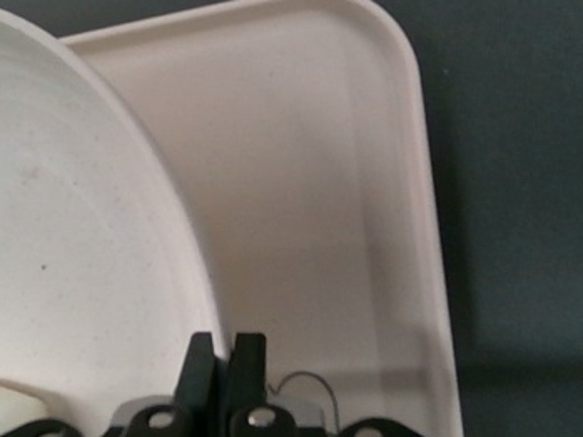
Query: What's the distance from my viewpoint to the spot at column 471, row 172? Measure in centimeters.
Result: Roughly 20.1 centimeters from the viewpoint.
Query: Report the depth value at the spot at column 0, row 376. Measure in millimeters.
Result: That's 191 millimeters.
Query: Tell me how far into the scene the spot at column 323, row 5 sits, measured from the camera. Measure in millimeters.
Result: 205 millimeters or so.
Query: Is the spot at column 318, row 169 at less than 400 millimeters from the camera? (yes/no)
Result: yes
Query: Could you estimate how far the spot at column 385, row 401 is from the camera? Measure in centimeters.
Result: The spot at column 385, row 401 sits about 20.6 centimeters away.
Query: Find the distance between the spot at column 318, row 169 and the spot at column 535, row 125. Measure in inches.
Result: Around 2.6 inches, point to point.
